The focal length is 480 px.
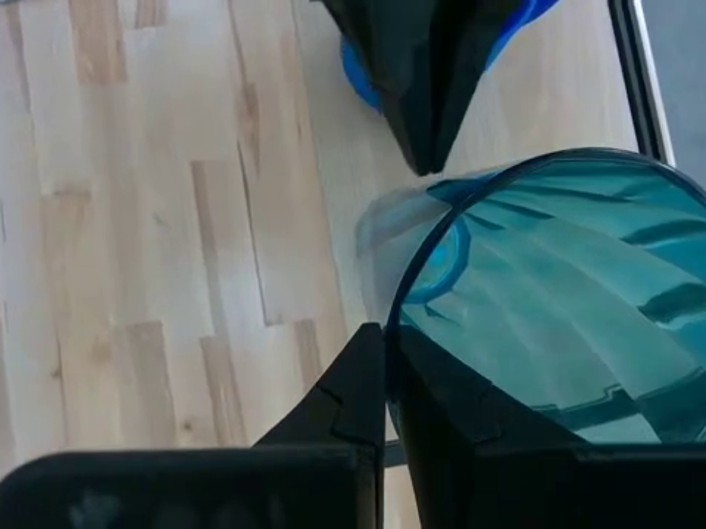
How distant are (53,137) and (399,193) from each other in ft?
1.08

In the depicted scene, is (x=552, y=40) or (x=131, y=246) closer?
(x=552, y=40)

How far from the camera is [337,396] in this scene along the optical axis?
0.234 ft

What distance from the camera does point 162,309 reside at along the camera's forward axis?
0.41m

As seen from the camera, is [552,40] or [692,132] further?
[692,132]

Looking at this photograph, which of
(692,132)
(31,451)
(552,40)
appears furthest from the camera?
(692,132)

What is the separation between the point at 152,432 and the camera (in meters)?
0.41

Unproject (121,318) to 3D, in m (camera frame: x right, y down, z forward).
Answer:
(-0.199, 0.046, 0.411)

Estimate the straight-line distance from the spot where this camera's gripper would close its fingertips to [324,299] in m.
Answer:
0.32

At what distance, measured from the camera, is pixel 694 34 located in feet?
4.51

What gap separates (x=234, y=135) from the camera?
1.406 ft

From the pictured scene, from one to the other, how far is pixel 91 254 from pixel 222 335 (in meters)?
0.13

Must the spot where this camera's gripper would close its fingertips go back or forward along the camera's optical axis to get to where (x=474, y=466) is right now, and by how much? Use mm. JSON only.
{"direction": "back", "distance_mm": 48}

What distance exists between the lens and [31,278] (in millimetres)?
409

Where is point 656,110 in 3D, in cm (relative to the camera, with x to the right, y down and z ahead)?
(27.3, -13.8, 42.7)

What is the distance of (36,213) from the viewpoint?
41.3cm

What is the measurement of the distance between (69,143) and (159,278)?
144 mm

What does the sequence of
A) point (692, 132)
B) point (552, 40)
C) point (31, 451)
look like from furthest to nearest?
1. point (692, 132)
2. point (31, 451)
3. point (552, 40)

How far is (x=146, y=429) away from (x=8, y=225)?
8.38 inches

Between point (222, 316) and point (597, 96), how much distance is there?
32.7cm

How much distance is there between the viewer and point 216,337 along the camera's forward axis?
1.360 feet

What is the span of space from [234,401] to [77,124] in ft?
0.92

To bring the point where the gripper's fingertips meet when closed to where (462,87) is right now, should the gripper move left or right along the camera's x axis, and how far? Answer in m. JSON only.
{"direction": "right", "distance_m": 0.026}

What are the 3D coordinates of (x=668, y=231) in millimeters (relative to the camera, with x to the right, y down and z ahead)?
(78, -8, 117)

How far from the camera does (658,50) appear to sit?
1360mm

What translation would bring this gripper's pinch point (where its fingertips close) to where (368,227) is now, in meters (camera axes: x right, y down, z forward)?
(-0.002, -0.040, 0.171)

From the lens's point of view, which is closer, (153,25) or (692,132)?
(153,25)
